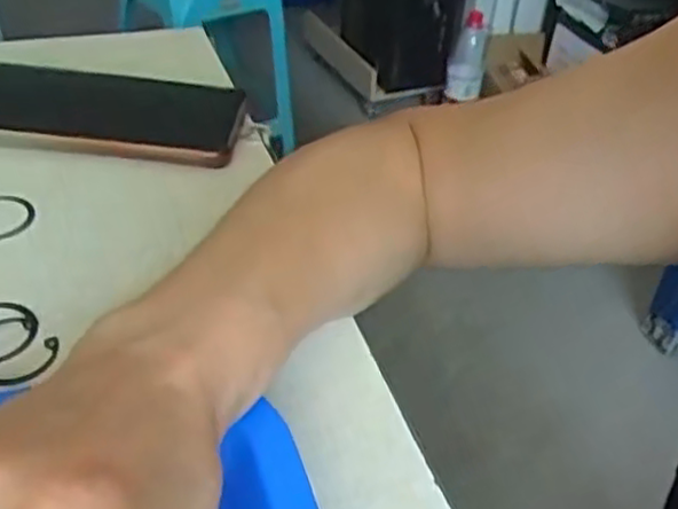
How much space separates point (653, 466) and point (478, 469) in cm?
25.5

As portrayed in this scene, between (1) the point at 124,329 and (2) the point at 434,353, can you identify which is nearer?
(1) the point at 124,329

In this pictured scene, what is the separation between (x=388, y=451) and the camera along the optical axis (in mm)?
300

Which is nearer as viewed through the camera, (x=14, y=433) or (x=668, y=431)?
(x=14, y=433)

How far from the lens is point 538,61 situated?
1901mm

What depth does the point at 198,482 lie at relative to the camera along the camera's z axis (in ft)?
0.662

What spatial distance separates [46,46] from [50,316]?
22.5cm

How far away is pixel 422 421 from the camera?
47.16 inches

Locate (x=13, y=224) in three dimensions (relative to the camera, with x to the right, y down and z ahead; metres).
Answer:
(-0.158, -0.015, 0.382)

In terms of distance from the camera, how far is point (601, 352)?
1275 mm

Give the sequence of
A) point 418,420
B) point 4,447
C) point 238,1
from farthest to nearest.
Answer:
point 238,1 > point 418,420 > point 4,447

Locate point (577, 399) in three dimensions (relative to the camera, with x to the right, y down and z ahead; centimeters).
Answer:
(38.6, 23.4, 127.1)

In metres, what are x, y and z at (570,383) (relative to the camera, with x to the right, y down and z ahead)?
(0.375, 0.208, 1.269)

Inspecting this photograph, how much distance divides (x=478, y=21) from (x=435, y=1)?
0.148 metres

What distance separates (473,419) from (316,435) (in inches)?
37.89

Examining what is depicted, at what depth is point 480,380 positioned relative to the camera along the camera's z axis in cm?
123.0

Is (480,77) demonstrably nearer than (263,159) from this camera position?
No

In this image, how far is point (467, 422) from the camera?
1216 millimetres

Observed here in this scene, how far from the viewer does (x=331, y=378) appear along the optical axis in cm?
32.3

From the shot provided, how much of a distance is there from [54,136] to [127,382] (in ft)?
0.813

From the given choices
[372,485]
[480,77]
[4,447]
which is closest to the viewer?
[4,447]

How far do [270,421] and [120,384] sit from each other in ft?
0.217

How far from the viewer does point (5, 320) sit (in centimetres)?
33.2
